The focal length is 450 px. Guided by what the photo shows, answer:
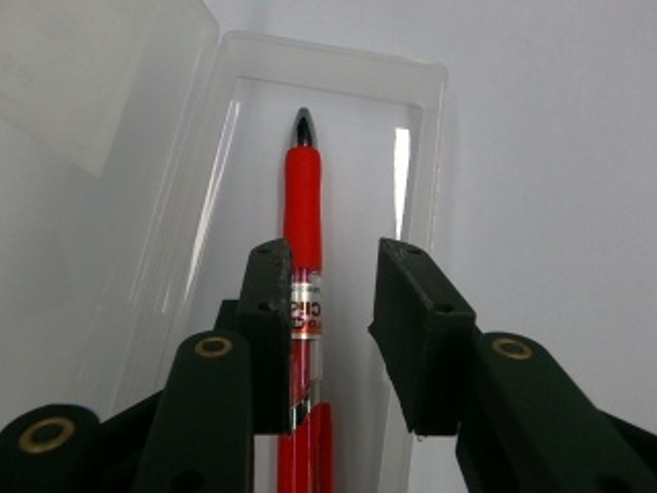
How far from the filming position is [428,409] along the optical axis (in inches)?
3.10

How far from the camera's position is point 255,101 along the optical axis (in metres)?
0.15

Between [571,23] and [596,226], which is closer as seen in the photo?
[596,226]

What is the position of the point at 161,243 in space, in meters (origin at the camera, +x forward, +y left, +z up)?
(0.138, 0.053, 0.001)

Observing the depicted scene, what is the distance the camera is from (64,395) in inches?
4.86

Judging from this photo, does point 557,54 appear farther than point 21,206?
Yes

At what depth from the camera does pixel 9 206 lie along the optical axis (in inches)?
5.44

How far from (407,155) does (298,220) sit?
47 millimetres

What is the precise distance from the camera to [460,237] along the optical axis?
147 mm

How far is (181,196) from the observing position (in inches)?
5.64

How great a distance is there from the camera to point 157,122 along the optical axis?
15.1cm

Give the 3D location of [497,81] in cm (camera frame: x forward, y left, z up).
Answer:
(16.5, -6.1, 6.0)

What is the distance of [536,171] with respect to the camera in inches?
6.12

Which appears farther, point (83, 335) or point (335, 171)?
point (335, 171)

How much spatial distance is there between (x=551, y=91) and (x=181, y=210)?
0.448ft

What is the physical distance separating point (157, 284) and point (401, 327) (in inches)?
3.26

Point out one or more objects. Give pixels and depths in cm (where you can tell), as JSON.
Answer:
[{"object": "open clear plastic case", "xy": [329, 54]}, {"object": "red pen", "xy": [304, 206], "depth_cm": 13.4}]

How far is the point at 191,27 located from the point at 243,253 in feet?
0.30
